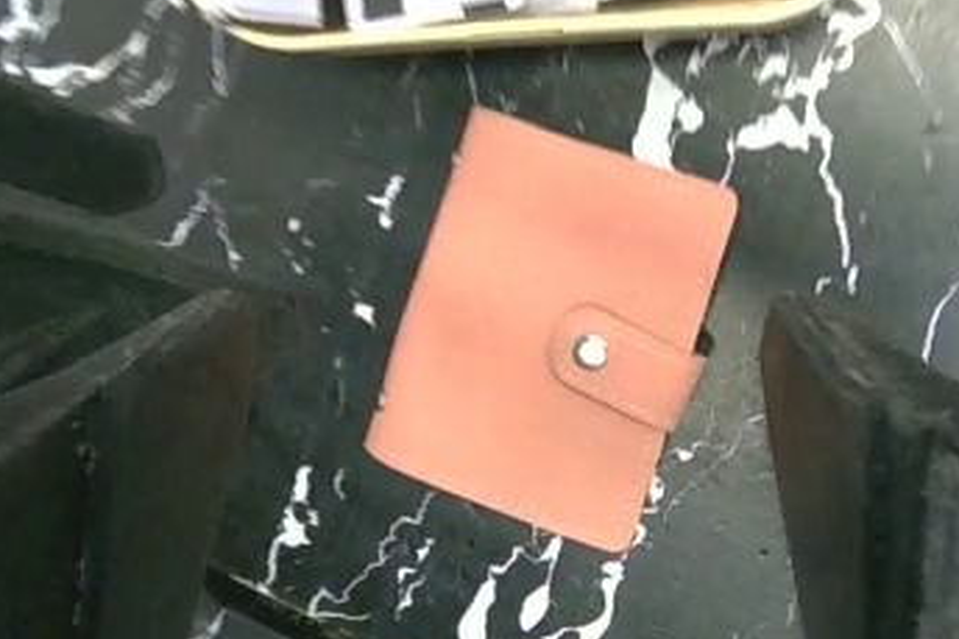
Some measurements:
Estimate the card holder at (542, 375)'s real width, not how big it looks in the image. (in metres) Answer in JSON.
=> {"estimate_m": 0.081}
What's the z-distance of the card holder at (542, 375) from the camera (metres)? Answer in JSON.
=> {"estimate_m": 0.295}
